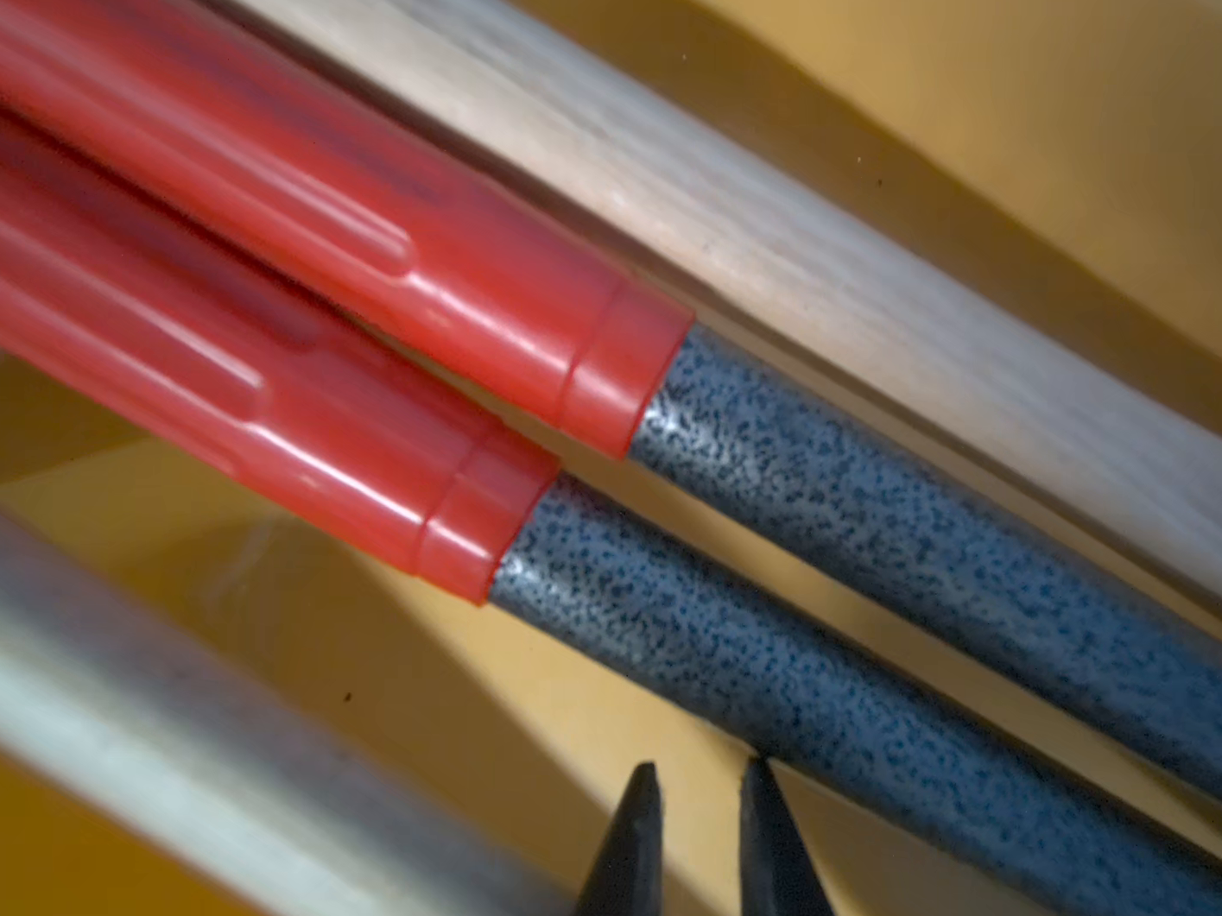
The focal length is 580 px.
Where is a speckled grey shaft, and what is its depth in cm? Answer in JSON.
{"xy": [760, 450], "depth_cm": 8.8}
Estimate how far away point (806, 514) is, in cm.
9.0
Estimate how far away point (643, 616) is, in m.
0.090
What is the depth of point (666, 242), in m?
0.086
